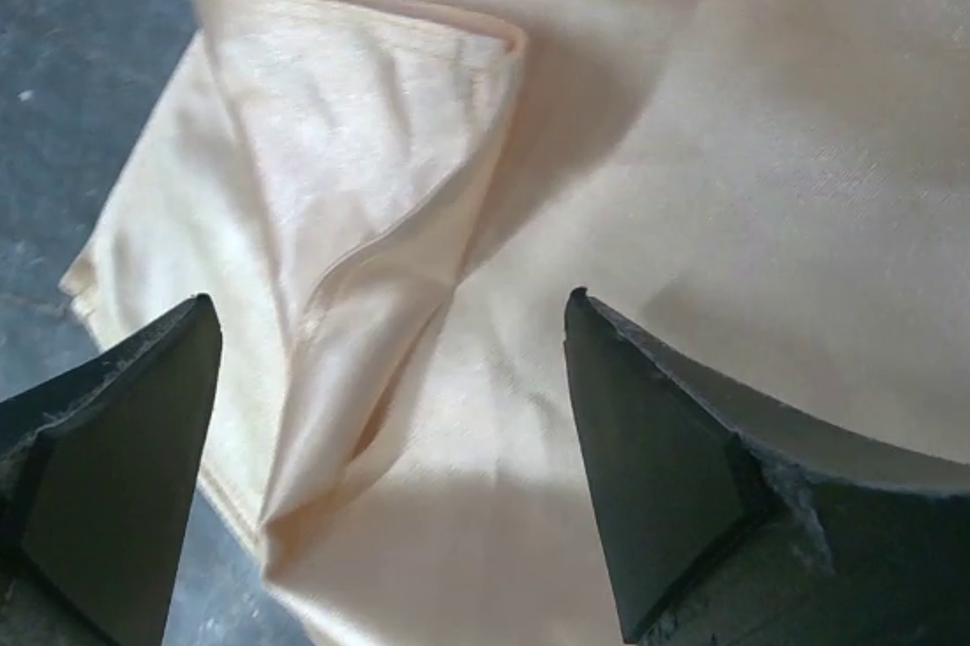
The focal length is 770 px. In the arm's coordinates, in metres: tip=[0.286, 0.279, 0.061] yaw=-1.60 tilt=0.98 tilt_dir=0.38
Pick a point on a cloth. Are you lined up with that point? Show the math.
Cloth: pixel (695, 57)
Where the gripper would land if lowered straight down: (489, 291)
Error right in the picture ≈ 0.048 m
Error up in the picture ≈ 0.052 m
Picture right, in the arm's axes = (cos(yaw), sin(yaw)) = (cos(-1.60), sin(-1.60)) = (-0.029, -1.000)
Picture up, in the arm's axes = (-sin(yaw), cos(yaw)) = (1.000, -0.029)
Move = error right × picture right + error up × picture up = 0.048 × (-0.029, -1.000) + 0.052 × (1.000, -0.029) = (0.051, -0.050) m
New position = tip + move = (0.286, 0.279) + (0.051, -0.050) = (0.337, 0.229) m
Distance to move = √(0.051² + (-0.050)²) = 0.071 m
Lined up (within 0.02 m)? 0.071 ≥ 0.02, so no
